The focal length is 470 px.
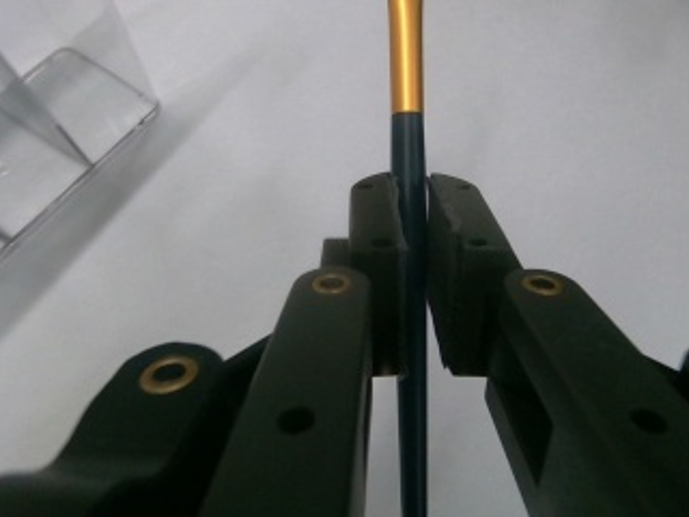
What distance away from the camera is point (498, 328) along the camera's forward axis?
0.080 m

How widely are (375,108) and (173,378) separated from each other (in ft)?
0.613

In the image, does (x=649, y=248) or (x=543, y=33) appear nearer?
(x=649, y=248)

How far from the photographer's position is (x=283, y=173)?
0.210 m

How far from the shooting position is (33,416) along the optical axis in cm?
16.9

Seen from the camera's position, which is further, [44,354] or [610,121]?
[610,121]

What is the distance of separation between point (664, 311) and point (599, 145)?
8.7 cm

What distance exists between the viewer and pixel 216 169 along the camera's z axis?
0.210 metres

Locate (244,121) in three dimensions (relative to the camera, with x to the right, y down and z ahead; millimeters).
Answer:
(-46, -63, 220)

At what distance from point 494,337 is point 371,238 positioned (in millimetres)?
29

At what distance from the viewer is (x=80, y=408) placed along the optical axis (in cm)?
17.1

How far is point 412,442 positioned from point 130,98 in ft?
0.584

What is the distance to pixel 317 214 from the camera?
0.668ft

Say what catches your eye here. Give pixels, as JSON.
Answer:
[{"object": "brush", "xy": [408, 65]}, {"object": "clear box", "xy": [24, 138]}]

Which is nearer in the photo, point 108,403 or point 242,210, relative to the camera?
point 108,403

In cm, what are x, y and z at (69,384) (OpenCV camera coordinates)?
(-9.7, 4.5, 17.4)

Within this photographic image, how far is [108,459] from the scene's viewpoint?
5.2cm

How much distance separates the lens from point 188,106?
22.2 cm
